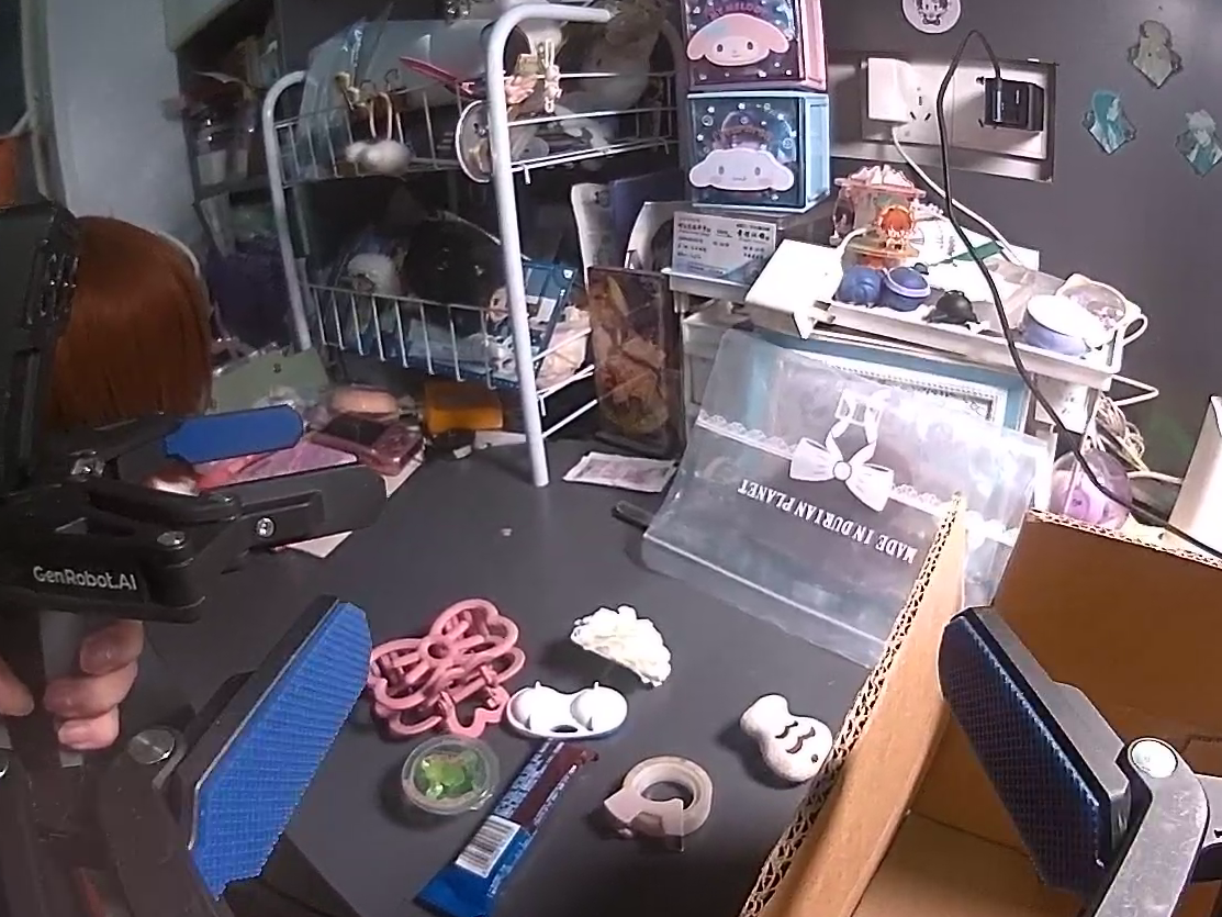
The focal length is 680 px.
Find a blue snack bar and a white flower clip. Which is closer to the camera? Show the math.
Blue snack bar: at (505, 834), depth ≈ 25.3 cm
White flower clip: at (620, 640), depth ≈ 34.8 cm
Compare the depths: 25.3 < 34.8
Closer: blue snack bar
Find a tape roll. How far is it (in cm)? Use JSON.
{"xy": [665, 795], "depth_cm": 28.7}
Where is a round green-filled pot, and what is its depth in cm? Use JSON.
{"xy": [446, 774], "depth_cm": 27.7}
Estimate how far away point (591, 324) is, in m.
0.57
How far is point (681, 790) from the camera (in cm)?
29.1
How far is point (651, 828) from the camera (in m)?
0.26
